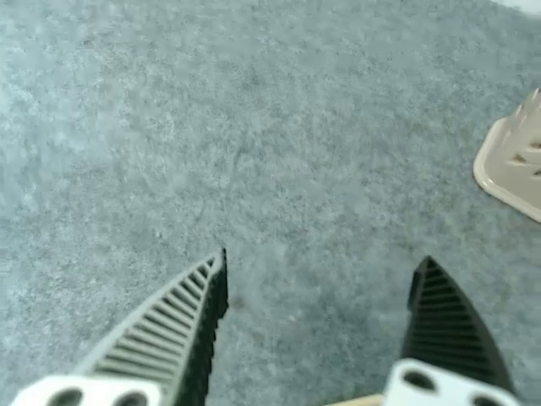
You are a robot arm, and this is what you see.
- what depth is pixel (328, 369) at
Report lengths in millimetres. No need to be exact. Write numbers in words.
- One hundred ninety-two millimetres
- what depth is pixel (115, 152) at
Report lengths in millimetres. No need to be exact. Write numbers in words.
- Two hundred nineteen millimetres
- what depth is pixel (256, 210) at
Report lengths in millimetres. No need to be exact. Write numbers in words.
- Two hundred ten millimetres
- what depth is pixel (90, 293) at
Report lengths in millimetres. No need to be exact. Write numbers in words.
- One hundred ninety-six millimetres
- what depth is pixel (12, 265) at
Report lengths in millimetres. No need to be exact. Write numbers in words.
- One hundred ninety-seven millimetres
